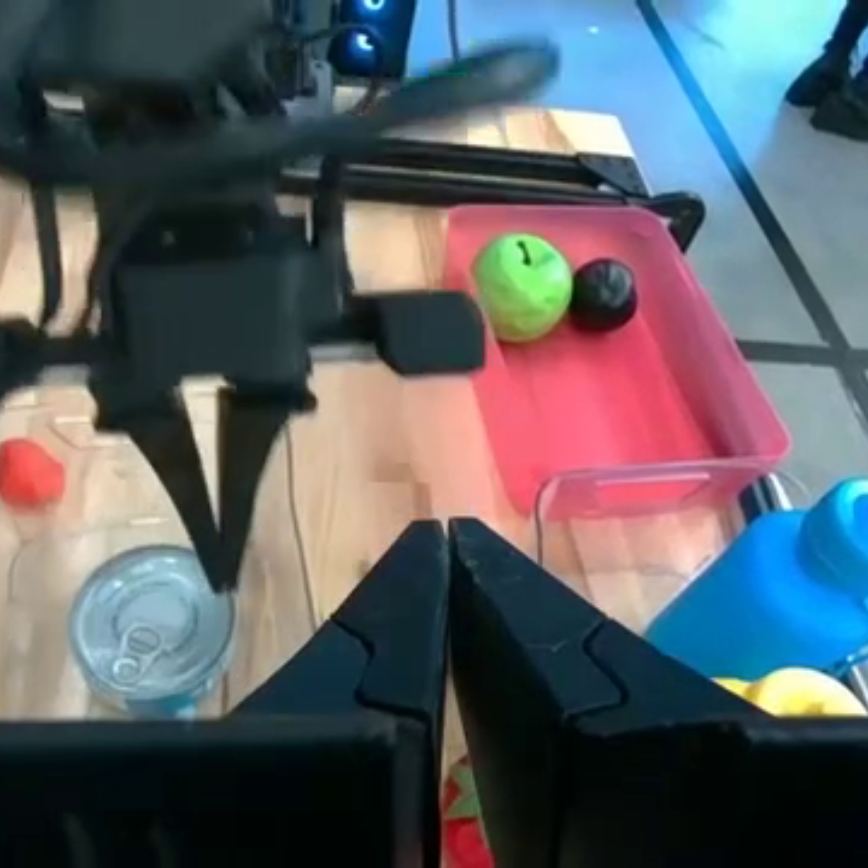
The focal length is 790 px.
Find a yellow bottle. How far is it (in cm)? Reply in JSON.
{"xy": [794, 690], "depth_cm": 28.0}
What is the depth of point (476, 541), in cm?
9.6
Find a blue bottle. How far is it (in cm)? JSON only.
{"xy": [789, 601], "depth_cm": 36.1}
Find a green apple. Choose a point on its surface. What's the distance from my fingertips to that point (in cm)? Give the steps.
Where the fingertips would meet: at (464, 563), depth ≈ 10.9 cm
Green apple: at (522, 268), depth ≈ 57.3 cm
Forward = object depth − fingertip depth = 57.3 − 10.9 = 46.4 cm
Right of the fingertips ≈ 8.7 cm
Down from the fingertips ≈ -13.6 cm
Distance = √(forward² + right² + down²) = √(46.4² + 8.7² + (-13.6)²) = 49.1 cm
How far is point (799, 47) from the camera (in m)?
3.162
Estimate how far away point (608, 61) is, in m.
2.818
